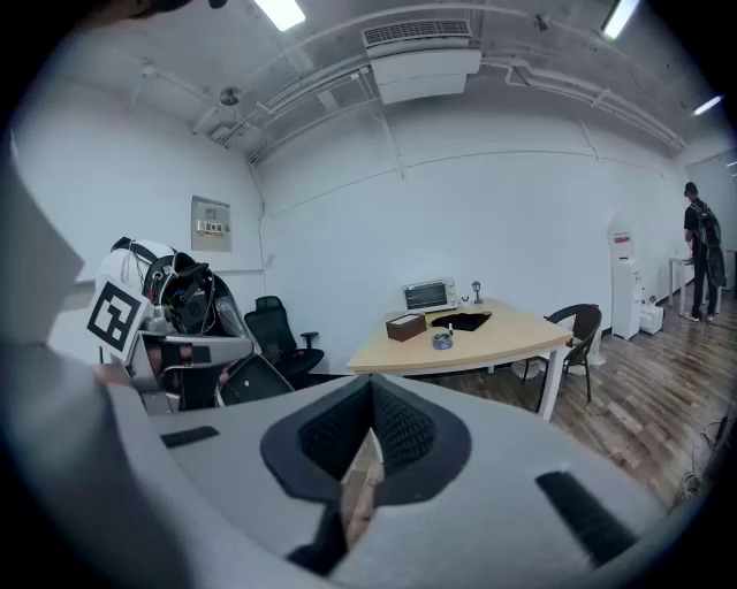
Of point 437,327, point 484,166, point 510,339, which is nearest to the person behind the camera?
point 510,339

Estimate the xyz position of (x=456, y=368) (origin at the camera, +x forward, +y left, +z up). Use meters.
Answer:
(0.618, -0.344, -0.312)

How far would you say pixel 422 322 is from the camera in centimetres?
97.6

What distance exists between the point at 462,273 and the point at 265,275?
7.191 feet

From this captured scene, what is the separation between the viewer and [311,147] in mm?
1707

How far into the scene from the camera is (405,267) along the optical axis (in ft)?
5.214

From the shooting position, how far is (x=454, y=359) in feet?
1.997

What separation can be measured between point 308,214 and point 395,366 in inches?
71.54

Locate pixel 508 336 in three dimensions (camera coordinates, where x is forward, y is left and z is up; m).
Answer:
(0.643, -0.616, -0.206)

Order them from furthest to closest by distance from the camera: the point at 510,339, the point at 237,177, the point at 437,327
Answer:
1. the point at 237,177
2. the point at 437,327
3. the point at 510,339

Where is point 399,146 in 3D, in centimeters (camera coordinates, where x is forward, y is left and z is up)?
(147.1, -29.5, 147.7)

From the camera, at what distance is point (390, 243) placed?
1604mm

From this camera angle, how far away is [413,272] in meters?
1.574

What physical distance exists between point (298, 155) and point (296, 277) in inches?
60.84

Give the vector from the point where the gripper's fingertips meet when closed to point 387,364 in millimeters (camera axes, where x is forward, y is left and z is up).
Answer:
(586, -79, -256)

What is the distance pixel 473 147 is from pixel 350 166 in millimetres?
1285

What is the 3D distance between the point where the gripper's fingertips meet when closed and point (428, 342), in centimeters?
80.2

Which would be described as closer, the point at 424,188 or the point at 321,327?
the point at 424,188

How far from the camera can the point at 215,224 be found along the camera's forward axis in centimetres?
138.6

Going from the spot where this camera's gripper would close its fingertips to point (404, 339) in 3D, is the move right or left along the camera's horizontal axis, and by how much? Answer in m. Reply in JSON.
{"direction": "right", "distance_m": 0.192}

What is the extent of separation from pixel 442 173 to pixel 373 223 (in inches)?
33.02

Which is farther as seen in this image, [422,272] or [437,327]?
[422,272]

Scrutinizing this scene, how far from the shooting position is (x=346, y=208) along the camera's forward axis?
1686 millimetres

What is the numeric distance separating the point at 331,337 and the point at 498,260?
186.3cm

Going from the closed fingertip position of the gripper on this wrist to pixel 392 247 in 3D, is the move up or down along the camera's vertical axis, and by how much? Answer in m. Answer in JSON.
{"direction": "up", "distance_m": 0.456}

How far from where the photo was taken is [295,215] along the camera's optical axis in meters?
1.853

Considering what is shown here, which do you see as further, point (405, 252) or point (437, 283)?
point (405, 252)
